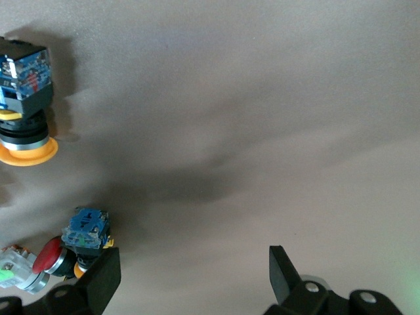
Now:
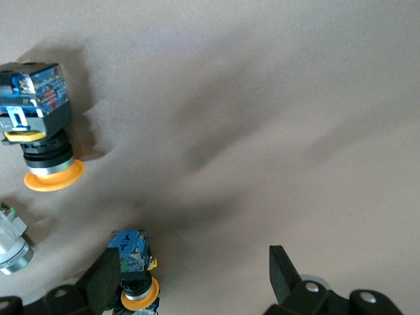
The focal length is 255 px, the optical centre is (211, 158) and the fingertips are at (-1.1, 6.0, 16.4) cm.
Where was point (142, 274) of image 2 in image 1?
[96, 251]
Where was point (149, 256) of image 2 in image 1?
[107, 236]
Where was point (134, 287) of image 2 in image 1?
[87, 261]
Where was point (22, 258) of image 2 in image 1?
out of view
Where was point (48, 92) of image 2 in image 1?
[31, 76]
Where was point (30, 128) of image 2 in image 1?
[7, 107]
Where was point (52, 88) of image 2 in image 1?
[36, 71]
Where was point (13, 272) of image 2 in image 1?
out of view
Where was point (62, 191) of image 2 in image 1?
[31, 167]
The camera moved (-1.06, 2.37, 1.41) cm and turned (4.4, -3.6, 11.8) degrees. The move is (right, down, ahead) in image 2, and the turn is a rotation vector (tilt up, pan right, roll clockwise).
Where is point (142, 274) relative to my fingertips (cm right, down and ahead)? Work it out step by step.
Match in image 1: (96, 251)
Lens distortion: small
Corrected for the turn = (96, 251) rotated by (-4.4, 3.6, -11.8) degrees = (135, 292)
Disparity in y = 292 - 274 = 18 px
Pixels from centre = 292 - 158 = 134 px
Depth = (focal length * move down - pixels from centre * move ahead) / disparity = (255 * 2.37 - 134 * 1.41) / 18 = (604.35 - 188.94) / 18 = 415.41 / 18 = 23.1 cm
Right of the camera ~ -6.4 cm
Down from the camera ~ 10.6 cm
Offset = (right, down, depth) - fingertips = (-6.4, 10.6, 23.1) - (-1.1, 6.0, 16.4) = (-5.3, 4.6, 6.7) cm
Between the fingers? no
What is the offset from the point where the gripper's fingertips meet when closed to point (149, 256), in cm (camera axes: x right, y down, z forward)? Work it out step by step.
Match in image 1: (107, 236)
Lens distortion: small
Corrected for the turn = (107, 236) rotated by (-4.4, 3.6, -11.8) degrees = (142, 274)
Disparity in y = 274 - 256 = 18 px
Pixels from centre = 274 - 158 = 116 px
Depth = (focal length * move down - pixels from centre * move ahead) / disparity = (255 * 2.37 - 116 * 1.41) / 18 = (604.35 - 163.56) / 18 = 440.79 / 18 = 24.5 cm
Right of the camera = (x - centre x) * depth / focal length = (149 - 211) * 24.5 / 255 = -6.0 cm
Down from the camera = (y - centre y) * depth / focal length = (256 - 158) * 24.5 / 255 = 9.4 cm
Offset = (right, down, depth) - fingertips = (-6.0, 9.4, 24.5) - (-1.1, 6.0, 16.4) = (-4.9, 3.4, 8.1) cm
Between the fingers? no
